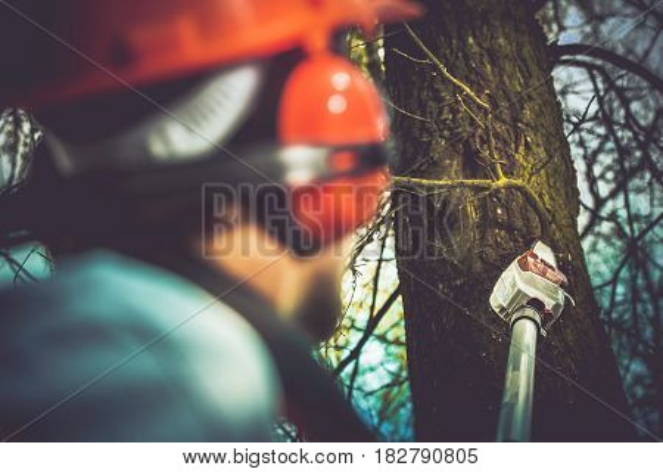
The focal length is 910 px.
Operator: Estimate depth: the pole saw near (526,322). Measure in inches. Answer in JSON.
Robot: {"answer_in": 69.3}
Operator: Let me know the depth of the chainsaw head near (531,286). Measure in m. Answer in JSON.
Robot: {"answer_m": 1.788}
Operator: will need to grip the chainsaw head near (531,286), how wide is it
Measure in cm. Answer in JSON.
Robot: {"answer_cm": 13.8}
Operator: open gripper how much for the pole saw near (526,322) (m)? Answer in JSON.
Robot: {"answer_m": 0.115}
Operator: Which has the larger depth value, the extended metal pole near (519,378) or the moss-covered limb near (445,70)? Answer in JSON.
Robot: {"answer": "moss-covered limb"}
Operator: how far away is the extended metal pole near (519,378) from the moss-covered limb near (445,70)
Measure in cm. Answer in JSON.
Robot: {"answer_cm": 68.6}
